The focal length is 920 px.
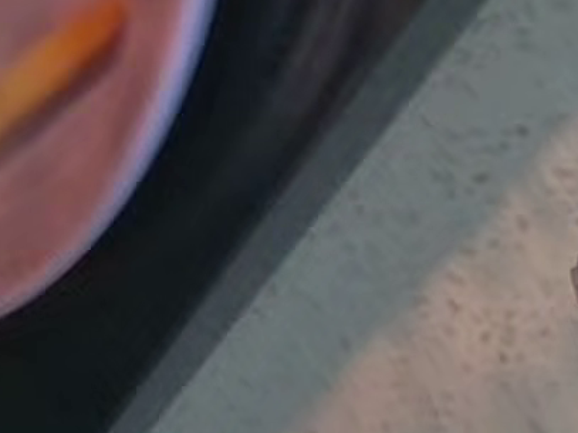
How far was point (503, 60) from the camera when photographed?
0.20 metres

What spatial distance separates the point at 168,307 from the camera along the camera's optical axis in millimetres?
191

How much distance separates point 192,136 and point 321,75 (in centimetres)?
2.9

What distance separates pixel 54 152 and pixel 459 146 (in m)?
0.09

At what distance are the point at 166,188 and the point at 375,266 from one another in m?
0.06

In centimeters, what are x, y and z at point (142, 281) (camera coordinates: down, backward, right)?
(1.4, -19.2, -3.1)

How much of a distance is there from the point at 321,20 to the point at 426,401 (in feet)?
0.33

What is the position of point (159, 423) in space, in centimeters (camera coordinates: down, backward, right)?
(6.0, -26.0, -3.8)

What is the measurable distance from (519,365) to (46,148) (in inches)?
4.40

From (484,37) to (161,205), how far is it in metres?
0.07

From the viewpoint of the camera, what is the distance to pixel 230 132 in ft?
0.56

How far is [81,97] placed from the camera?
7.05 inches

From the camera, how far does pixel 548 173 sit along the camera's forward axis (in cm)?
19.4

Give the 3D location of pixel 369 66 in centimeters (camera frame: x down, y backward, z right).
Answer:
(-2.5, -15.6, 1.3)

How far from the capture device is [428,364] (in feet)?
0.71

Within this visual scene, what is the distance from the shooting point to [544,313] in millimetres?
201

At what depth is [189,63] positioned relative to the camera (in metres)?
0.16

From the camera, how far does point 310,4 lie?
15.6 cm
